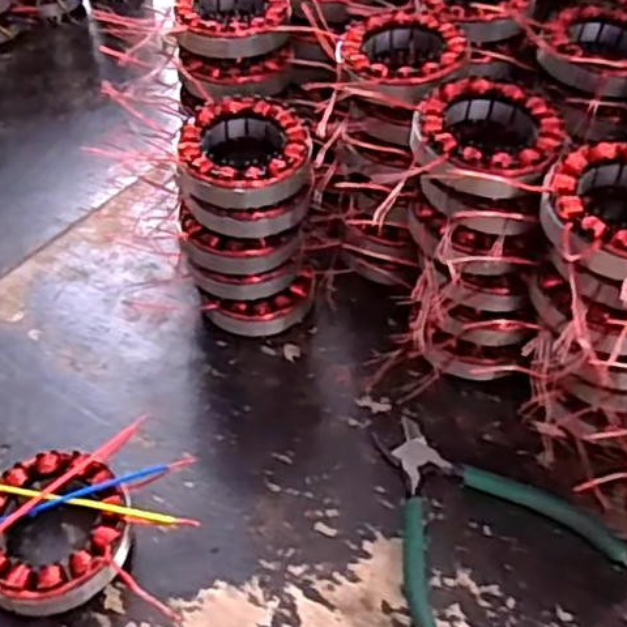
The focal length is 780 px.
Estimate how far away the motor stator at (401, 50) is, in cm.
53.0
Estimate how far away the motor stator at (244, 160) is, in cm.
51.1
